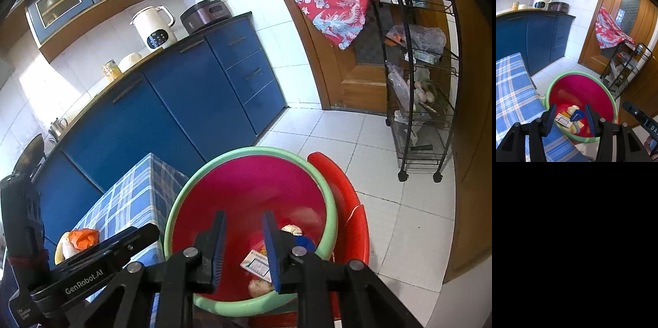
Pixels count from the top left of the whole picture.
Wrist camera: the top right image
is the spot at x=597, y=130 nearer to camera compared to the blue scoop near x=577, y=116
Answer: Yes.
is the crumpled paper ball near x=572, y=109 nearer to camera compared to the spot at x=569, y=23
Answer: Yes.
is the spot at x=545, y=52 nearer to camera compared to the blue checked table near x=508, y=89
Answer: No.
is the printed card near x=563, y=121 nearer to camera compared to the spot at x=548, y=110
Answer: No.
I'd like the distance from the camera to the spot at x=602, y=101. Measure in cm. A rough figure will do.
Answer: Estimated at 31 centimeters.
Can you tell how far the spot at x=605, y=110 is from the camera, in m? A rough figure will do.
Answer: The camera is 0.29 meters from the spot at x=605, y=110.
